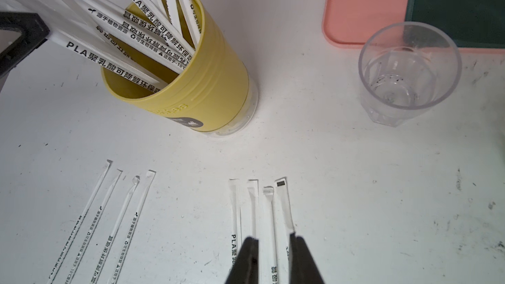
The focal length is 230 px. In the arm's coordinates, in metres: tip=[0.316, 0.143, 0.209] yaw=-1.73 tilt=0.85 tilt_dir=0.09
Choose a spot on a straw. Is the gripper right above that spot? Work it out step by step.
Straw: at (150, 173)
Where the gripper would land: (315, 222)
Error right in the picture ≈ -0.247 m
Error up in the picture ≈ 0.058 m
Picture right, in the arm's axes = (cos(yaw), sin(yaw)) = (cos(-1.73), sin(-1.73)) = (-0.159, -0.987)
Picture up, in the arm's axes = (-sin(yaw), cos(yaw)) = (0.987, -0.159)
Move = error right × picture right + error up × picture up = -0.247 × (-0.159, -0.987) + 0.058 × (0.987, -0.159) = (0.097, 0.235) m
New position = tip + move = (0.316, 0.143) + (0.097, 0.235) = (0.413, 0.378) m
Length of the move = √(0.097² + 0.235²) = 0.254 m
Lined up (within 0.02 m)? 0.254 ≥ 0.02, so no
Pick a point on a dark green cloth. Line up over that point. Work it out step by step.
Dark green cloth: at (482, 8)
Where the gripper would land: (315, 222)
Error right in the picture ≈ 0.219 m
Error up in the picture ≈ 0.236 m
Picture right, in the arm's axes = (cos(yaw), sin(yaw)) = (cos(-1.73), sin(-1.73)) = (-0.159, -0.987)
Picture up, in the arm's axes = (-sin(yaw), cos(yaw)) = (0.987, -0.159)
Move = error right × picture right + error up × picture up = 0.219 × (-0.159, -0.987) + 0.236 × (0.987, -0.159) = (0.198, -0.254) m
New position = tip + move = (0.316, 0.143) + (0.198, -0.254) = (0.514, -0.111) m
Length of the move = √(0.198² + (-0.254)²) = 0.322 m
Already lined up (within 0.02 m)? 0.322 ≥ 0.02, so no
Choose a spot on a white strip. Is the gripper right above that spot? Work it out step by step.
White strip: at (107, 166)
Where the gripper would land: (315, 222)
Error right in the picture ≈ -0.340 m
Error up in the picture ≈ 0.071 m
Picture right, in the arm's axes = (cos(yaw), sin(yaw)) = (cos(-1.73), sin(-1.73)) = (-0.159, -0.987)
Picture up, in the arm's axes = (-sin(yaw), cos(yaw)) = (0.987, -0.159)
Move = error right × picture right + error up × picture up = -0.340 × (-0.159, -0.987) + 0.071 × (0.987, -0.159) = (0.124, 0.324) m
New position = tip + move = (0.316, 0.143) + (0.124, 0.324) = (0.440, 0.467) m
Length of the move = √(0.124² + 0.324²) = 0.347 m
Lined up (within 0.02 m)? 0.347 ≥ 0.02, so no
